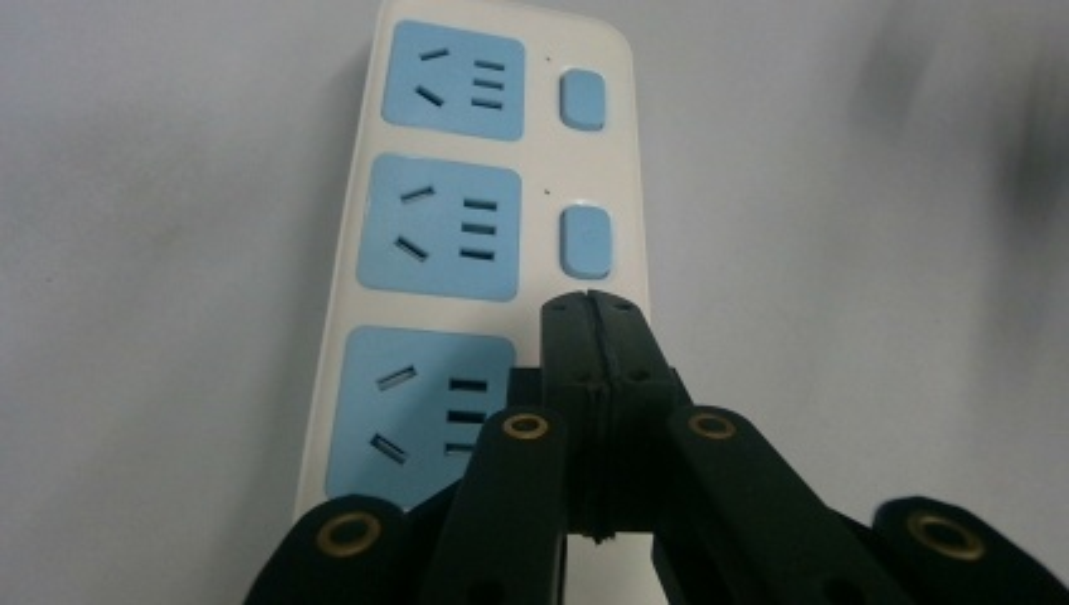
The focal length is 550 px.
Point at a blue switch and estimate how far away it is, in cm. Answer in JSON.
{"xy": [581, 81], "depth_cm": 14.3}
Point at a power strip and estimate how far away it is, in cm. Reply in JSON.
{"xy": [492, 220], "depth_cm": 12.4}
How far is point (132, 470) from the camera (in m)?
0.118
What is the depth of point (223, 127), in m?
0.151
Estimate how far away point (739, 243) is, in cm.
17.1
